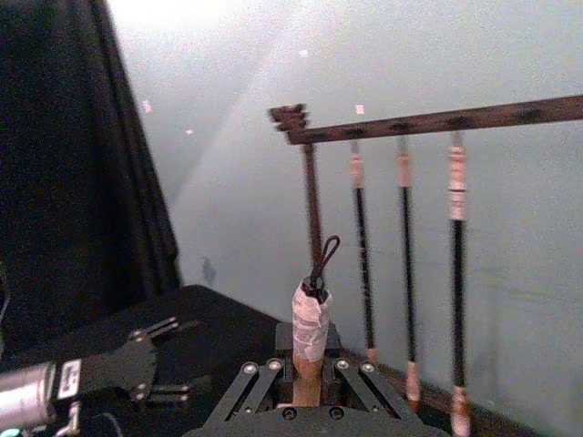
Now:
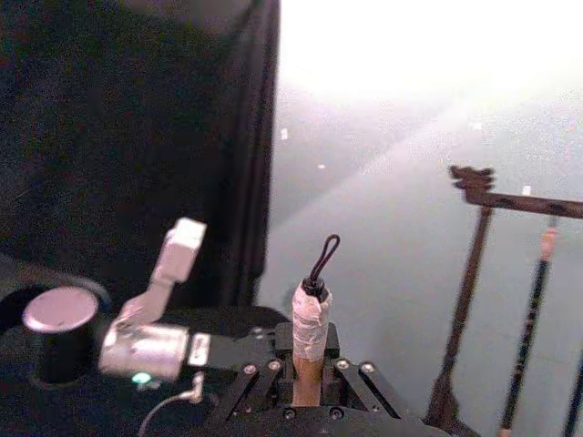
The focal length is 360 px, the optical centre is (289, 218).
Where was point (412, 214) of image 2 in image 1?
[277, 159]
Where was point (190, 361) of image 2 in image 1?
[60, 395]
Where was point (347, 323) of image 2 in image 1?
[260, 279]
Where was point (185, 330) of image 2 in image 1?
[46, 366]
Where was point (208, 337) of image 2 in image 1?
[78, 362]
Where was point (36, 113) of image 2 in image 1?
out of view
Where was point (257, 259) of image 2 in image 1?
[167, 241]
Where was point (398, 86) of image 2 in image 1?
[227, 26]
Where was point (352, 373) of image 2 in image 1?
on the gripper
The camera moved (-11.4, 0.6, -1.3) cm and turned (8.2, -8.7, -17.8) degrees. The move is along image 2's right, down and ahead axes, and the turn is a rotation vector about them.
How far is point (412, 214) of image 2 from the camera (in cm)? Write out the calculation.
In image 1: (277, 159)
Lens distortion: small
Corrected for the turn = (277, 159) rotated by (-8.2, 8.7, 17.8) degrees = (342, 218)
Parallax in x = 342 - 412 = -70 px
Pixels from centre = 342 - 289 = 53 px
Depth = (focal length * move right - pixels from centre * move ahead) / parallax = (360 * (-11.4) - 53 * (-1.3)) / (-70) = (-4104 - (-68.9)) / (-70) = -4035.1 / (-70) = 57.6 cm
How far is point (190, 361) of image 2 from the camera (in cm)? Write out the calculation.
In image 1: (60, 395)
Lens distortion: small
Corrected for the turn = (60, 395) rotated by (-8.2, 8.7, 17.8) degrees = (70, 372)
Parallax in x = 70 - 190 = -120 px
Pixels from centre = 70 - 289 = -219 px
Depth = (focal length * move right - pixels from centre * move ahead) / parallax = (360 * (-11.4) - (-219) * (-1.3)) / (-120) = (-4104 - 284.7) / (-120) = -4388.7 / (-120) = 36.6 cm
